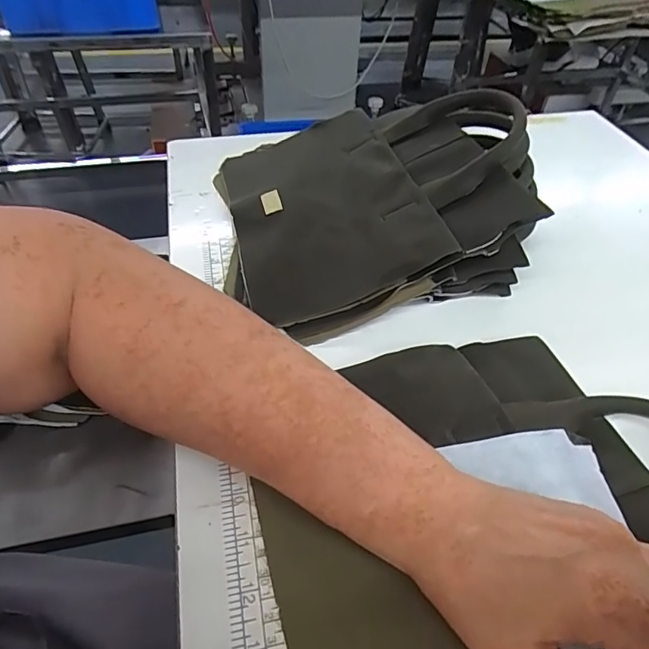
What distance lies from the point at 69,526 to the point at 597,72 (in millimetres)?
2783

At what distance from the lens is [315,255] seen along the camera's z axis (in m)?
0.398

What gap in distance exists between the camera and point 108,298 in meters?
0.242

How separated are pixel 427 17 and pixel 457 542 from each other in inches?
111.80

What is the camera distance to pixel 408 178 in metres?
0.425

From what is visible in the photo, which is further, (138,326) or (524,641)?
(138,326)

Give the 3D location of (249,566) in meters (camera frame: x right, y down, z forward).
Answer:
(-0.037, 0.121, 0.252)

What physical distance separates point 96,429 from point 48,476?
2.79 inches

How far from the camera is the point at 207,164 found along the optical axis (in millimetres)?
519

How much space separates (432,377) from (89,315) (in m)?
0.204

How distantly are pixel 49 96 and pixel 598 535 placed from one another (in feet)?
7.018

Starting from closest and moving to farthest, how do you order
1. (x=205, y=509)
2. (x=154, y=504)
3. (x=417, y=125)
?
(x=205, y=509), (x=417, y=125), (x=154, y=504)

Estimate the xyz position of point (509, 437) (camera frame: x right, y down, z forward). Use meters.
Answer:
(0.107, 0.065, 0.293)

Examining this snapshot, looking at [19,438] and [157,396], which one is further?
[19,438]

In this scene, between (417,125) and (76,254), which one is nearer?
(76,254)

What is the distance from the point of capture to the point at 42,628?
319 millimetres

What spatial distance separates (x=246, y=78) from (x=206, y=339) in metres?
2.454

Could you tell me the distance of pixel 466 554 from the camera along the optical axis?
0.699 feet

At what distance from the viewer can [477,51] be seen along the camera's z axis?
245.6cm

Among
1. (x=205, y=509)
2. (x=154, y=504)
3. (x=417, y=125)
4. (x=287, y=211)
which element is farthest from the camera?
(x=154, y=504)

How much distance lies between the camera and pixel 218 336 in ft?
0.805

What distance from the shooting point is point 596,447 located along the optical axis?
29.8cm

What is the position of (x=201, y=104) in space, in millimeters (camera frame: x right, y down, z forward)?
(-508, -911, 2092)
